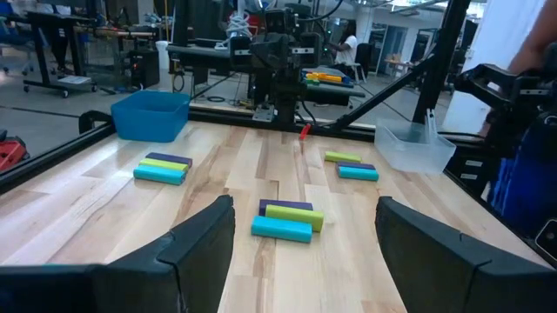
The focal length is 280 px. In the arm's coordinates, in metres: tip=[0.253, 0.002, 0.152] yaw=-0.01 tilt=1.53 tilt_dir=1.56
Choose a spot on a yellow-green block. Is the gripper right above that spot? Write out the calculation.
Yellow-green block: pixel (312, 217)
Spot straight below the gripper: below the image
Gap right in the image: about 0.049 m
Gap up in the image: about 0.216 m
Image right, in the arm's axes = (cos(yaw), sin(yaw)) = (cos(-0.01), sin(-0.01)) = (1.000, -0.010)
Image up, in the arm's axes = (-sin(yaw), cos(yaw)) = (0.010, 1.000)
Move = gap right * image right + gap up * image up = 0.049 * (1.000, -0.010) + 0.216 * (0.010, 1.000) = (0.051, 0.216) m
Goal = tip + move = (0.253, 0.002) + (0.051, 0.216) = (0.304, 0.218) m
Length of the move = sqrt(0.051^2 + 0.216^2) = 0.222 m
Lined up (within 0.02 m)? 0.222 >= 0.02, so no
